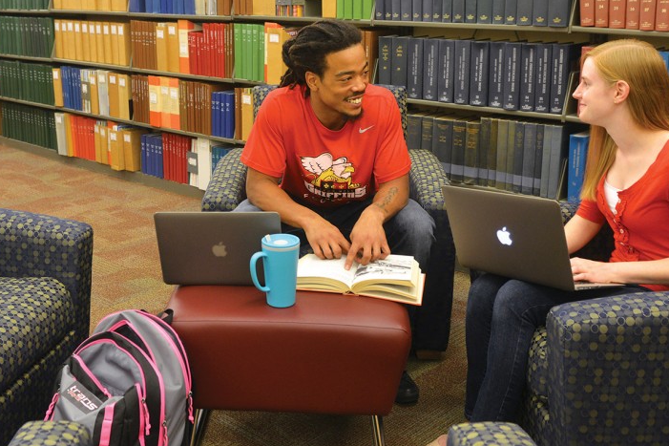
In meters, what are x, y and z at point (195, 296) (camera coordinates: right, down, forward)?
(-0.33, 0.17, 1.92)

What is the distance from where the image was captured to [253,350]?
71.3 inches

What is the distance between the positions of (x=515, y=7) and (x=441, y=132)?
61 cm

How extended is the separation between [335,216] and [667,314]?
116 centimetres

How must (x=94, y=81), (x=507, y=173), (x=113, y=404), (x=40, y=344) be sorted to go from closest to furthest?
(x=113, y=404), (x=40, y=344), (x=507, y=173), (x=94, y=81)

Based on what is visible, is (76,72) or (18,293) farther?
(76,72)

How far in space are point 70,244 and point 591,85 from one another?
1308 millimetres

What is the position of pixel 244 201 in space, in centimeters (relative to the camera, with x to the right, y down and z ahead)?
(-27, -7, 247)

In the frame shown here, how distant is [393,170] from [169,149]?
8.53 feet

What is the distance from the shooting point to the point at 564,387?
1.47 m

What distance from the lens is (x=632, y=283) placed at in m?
1.80

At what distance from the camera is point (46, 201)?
14.7 ft

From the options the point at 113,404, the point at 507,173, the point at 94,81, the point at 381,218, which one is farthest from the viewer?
the point at 94,81

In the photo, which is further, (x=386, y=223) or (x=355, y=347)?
(x=386, y=223)

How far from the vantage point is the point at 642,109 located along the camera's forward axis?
1815 millimetres

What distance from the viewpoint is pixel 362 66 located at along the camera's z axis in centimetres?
227

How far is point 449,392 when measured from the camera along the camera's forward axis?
95.1 inches

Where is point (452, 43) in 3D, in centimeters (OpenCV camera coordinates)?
(48, -73, 332)

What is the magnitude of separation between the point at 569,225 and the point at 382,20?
1708 mm

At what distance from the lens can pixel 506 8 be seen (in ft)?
10.2

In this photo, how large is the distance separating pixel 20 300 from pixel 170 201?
2.63m

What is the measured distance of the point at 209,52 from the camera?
4.28 meters
